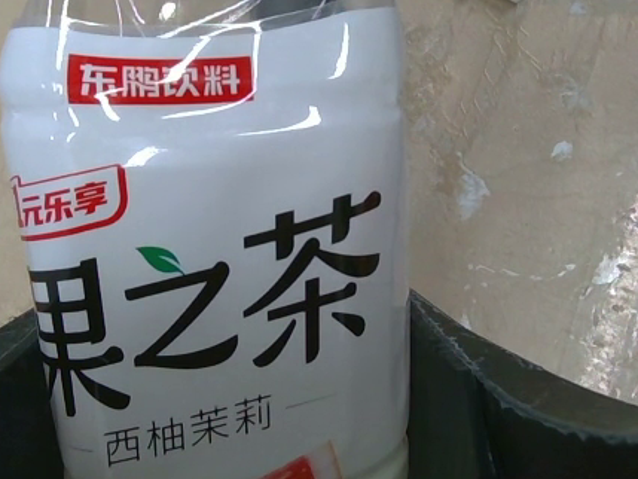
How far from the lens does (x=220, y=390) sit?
0.094 metres

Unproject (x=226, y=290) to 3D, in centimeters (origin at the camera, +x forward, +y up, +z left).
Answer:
(8.9, -0.8, 1.4)

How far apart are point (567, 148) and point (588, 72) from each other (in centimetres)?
4.1

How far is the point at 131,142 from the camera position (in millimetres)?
81

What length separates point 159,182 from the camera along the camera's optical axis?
8.3 cm

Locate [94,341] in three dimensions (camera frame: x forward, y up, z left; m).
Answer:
(0.090, -0.016, 0.035)

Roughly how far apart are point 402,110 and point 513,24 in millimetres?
245

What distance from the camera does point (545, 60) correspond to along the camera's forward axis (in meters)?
0.294

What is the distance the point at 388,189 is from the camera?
9.1 centimetres

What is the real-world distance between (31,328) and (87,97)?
0.049 m

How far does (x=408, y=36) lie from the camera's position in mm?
310

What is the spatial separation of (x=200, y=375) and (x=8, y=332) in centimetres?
3.9

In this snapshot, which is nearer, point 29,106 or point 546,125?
point 29,106

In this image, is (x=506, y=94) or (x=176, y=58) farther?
(x=506, y=94)

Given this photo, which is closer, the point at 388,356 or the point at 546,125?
the point at 388,356

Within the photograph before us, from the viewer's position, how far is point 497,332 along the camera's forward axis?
273mm

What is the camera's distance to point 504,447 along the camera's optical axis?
78mm

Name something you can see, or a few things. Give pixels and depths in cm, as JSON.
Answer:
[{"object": "bottle", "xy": [220, 210], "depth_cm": 8.5}]
